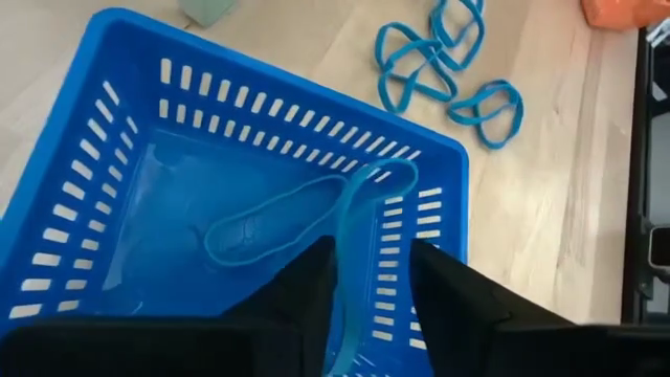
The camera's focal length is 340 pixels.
How far would I have to move to get from the spot at (x=206, y=215) to the basket floor at (x=157, y=209) in a straight line? 0.8 inches.
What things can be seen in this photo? There is a slotted basket, several rubber-band-like loops, a wooden surface, gripper fingers, an orange object, a pale greenish object and part of a dark-framed object.
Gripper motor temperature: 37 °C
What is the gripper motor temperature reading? 37 °C
Estimate how far from the lens the basket floor at (x=157, y=209) is. 6.0 inches.
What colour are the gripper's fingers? Black
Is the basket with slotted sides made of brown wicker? No, the basket is blue and looks like plastic.
What distance separates the spot at (x=531, y=231) from the camera? 10.6 inches.
